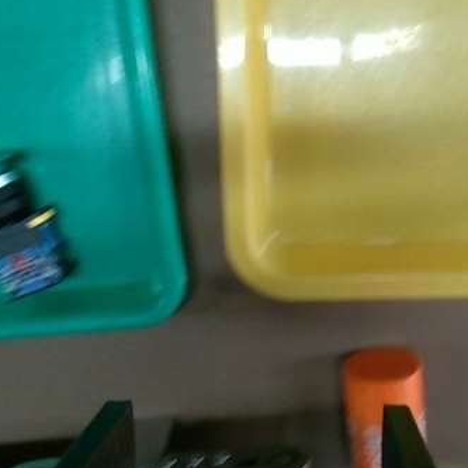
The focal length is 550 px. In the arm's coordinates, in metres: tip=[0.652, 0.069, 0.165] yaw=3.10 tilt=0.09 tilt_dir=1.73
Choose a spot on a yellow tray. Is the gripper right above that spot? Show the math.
Yellow tray: pixel (264, 101)
Where the gripper would land: (270, 286)
Gap right in the picture ≈ -0.001 m
Gap up in the picture ≈ 0.101 m
Picture right, in the arm's axes = (cos(yaw), sin(yaw)) = (cos(3.10), sin(3.10)) = (-0.999, 0.042)
Picture up, in the arm's axes = (-sin(yaw), cos(yaw)) = (-0.042, -0.999)
Move = gap right × picture right + gap up × picture up = -0.001 × (-0.999, 0.042) + 0.101 × (-0.042, -0.999) = (-0.003, -0.101) m
Target = tip + move = (0.652, 0.069) + (-0.003, -0.101) = (0.649, -0.032) m
Distance to move = √((-0.003)² + (-0.101)²) = 0.101 m
Lined up (within 0.02 m)? 0.101 ≥ 0.02, so no
